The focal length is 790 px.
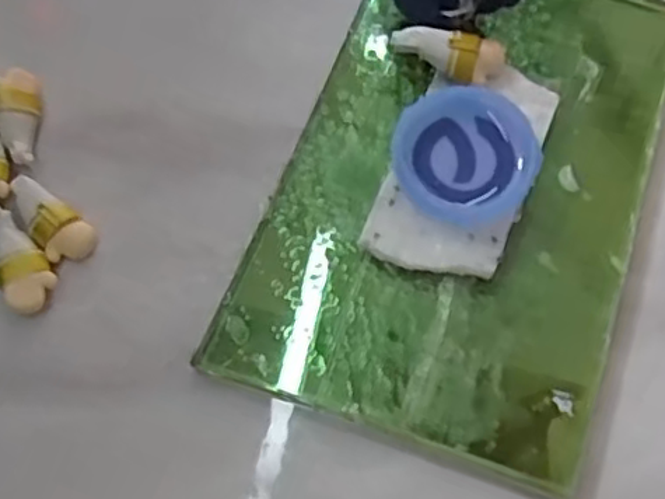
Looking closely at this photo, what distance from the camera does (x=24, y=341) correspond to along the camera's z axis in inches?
5.86

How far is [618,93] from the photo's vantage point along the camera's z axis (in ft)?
0.516

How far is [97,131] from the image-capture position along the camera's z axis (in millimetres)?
163

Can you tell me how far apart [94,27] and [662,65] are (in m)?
0.119

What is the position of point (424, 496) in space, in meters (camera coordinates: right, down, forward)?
(0.016, 0.042, 0.136)

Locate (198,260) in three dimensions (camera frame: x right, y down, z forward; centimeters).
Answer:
(-2.6, 0.2, 15.4)

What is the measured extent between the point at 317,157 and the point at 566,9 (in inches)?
2.44

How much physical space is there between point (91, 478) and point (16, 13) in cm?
10.3

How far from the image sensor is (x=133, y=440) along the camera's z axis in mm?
142

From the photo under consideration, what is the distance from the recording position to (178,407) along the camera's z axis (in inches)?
5.66

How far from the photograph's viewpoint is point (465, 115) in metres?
0.153

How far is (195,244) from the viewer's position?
0.155 m

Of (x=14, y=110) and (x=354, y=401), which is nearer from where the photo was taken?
(x=354, y=401)

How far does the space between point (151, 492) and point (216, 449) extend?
0.043 ft

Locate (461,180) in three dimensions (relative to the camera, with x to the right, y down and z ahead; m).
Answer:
(0.024, -0.013, 0.149)

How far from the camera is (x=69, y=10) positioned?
0.572 feet

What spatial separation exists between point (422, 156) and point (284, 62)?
3.9 centimetres

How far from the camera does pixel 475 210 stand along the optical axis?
14.6cm

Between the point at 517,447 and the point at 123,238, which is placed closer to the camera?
the point at 517,447

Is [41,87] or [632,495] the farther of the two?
[41,87]
